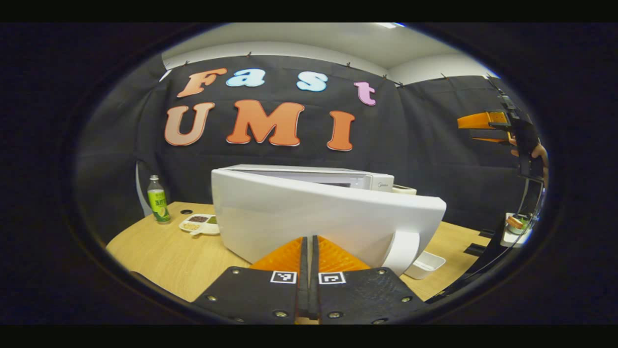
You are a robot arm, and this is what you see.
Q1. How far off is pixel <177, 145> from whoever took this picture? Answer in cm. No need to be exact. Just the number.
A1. 63

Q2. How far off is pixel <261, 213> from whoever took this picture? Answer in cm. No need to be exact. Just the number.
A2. 20

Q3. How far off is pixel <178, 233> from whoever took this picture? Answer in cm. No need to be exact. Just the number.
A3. 33

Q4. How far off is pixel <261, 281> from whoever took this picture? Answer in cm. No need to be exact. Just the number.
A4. 6

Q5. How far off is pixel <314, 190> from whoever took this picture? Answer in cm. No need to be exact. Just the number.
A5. 16

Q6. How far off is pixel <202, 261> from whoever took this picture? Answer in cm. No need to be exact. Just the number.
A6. 25

